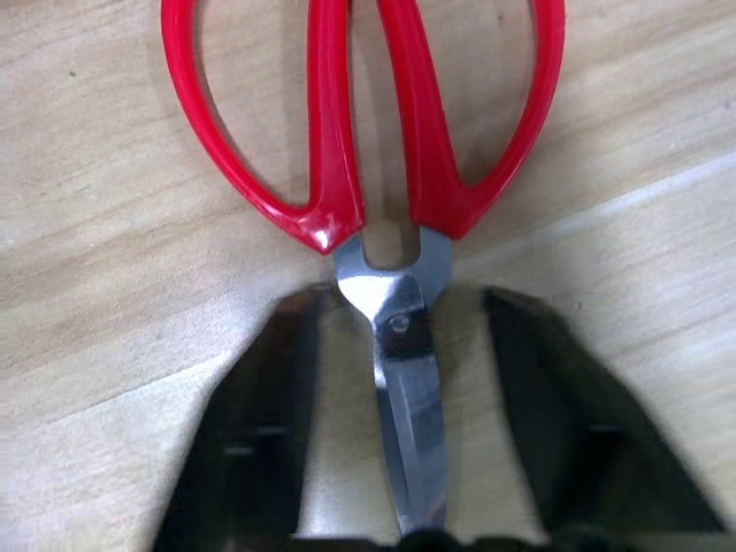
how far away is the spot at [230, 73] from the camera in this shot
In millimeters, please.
106 mm
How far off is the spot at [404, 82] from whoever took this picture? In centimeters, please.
10.3 cm
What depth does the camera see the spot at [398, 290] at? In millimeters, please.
103 mm
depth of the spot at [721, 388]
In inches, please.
4.4 in
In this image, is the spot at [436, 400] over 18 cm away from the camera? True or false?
False
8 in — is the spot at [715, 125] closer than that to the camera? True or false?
True
